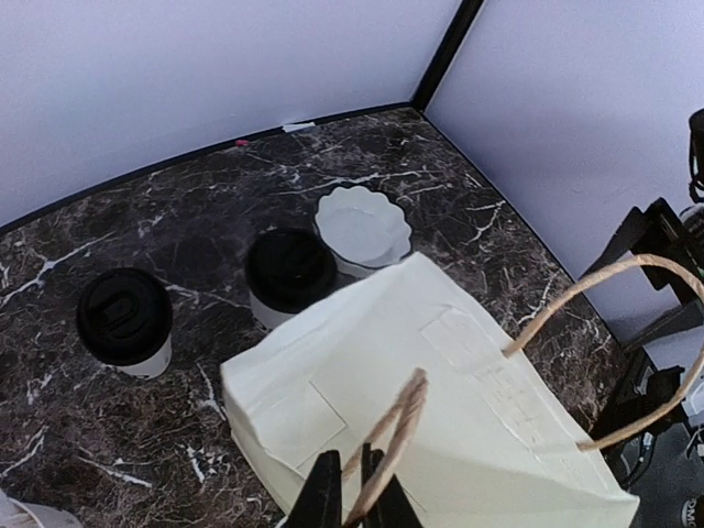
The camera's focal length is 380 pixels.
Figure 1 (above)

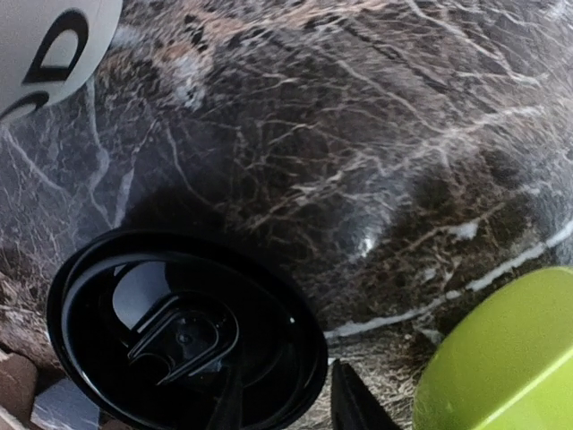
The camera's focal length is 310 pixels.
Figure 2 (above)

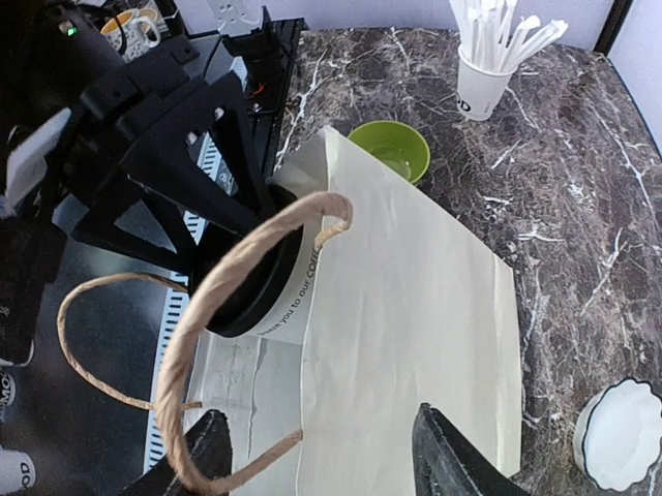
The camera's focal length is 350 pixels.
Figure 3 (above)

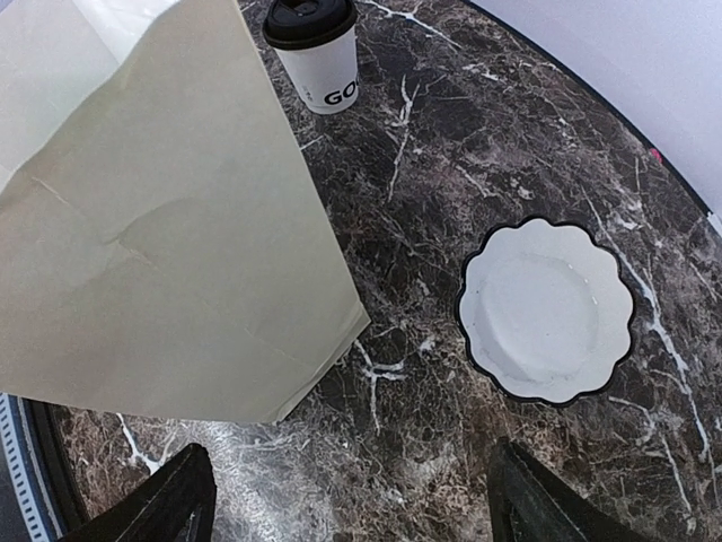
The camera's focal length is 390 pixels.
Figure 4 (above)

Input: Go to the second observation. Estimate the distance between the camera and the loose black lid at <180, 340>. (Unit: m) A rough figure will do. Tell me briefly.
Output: About 0.10m.
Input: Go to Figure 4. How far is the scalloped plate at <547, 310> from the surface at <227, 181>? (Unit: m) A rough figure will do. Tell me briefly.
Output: About 0.26m.
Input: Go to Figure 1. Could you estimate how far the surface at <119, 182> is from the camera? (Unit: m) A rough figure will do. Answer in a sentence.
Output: I'd estimate 0.47m.
